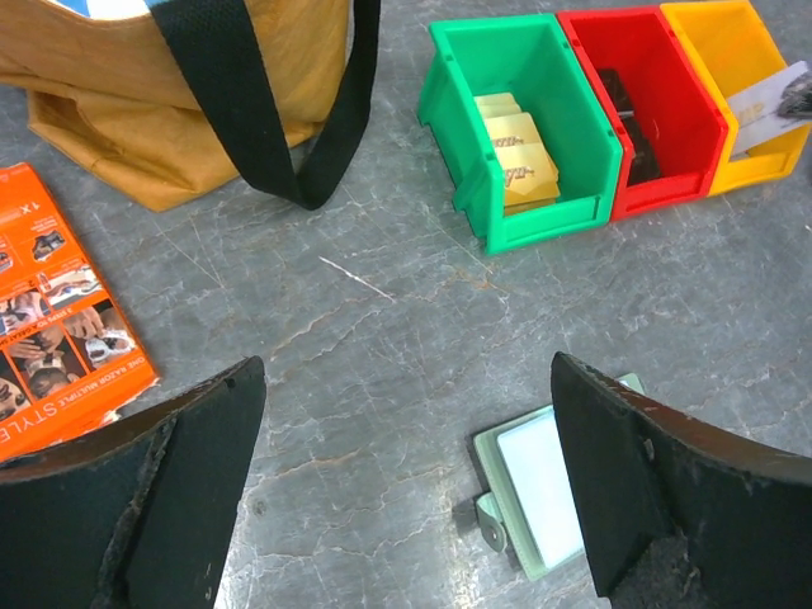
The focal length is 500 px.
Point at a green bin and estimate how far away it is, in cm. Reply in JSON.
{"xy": [520, 56], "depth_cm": 43.9}
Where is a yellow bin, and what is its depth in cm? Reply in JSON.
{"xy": [726, 38], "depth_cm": 51.1}
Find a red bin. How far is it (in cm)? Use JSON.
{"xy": [629, 43], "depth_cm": 47.7}
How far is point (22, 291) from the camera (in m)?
0.31
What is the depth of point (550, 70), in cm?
43.1
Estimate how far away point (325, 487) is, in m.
0.34
